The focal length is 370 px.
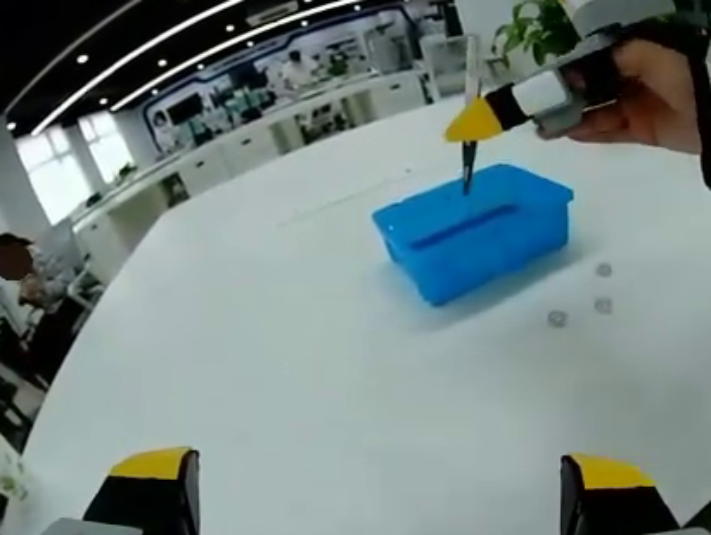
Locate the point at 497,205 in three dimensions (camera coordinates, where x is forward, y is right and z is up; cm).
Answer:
(39.1, 16.1, 7.2)

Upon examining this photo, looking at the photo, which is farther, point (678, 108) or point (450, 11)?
point (450, 11)

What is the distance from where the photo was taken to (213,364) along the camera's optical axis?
0.338 metres

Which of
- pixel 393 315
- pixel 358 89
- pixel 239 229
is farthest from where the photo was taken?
pixel 358 89

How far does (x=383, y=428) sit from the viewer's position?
222 mm

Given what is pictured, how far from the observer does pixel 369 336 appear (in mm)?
299

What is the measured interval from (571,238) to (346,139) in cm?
76.8

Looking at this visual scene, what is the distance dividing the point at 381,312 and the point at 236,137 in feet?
8.358

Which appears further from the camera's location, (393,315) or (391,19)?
(391,19)

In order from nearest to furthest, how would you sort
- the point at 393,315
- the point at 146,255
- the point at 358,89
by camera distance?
the point at 393,315 < the point at 146,255 < the point at 358,89

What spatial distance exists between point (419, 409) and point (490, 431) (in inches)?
1.99

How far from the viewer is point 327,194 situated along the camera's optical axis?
2.041 feet

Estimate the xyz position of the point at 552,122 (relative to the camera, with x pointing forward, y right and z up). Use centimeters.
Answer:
(18.4, 11.6, 8.9)

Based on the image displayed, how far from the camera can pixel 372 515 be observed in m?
0.173

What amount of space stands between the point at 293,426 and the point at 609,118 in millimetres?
302

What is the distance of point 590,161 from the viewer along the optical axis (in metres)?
0.431

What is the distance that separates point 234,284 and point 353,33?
17.487 feet

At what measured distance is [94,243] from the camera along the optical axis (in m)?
2.617

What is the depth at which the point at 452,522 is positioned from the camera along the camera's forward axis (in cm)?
15.5

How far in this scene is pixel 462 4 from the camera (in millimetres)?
2897

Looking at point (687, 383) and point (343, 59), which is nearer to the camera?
point (687, 383)

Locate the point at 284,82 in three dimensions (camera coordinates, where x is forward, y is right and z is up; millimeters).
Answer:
(4745, -1065, 2671)

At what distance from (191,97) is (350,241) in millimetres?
5527
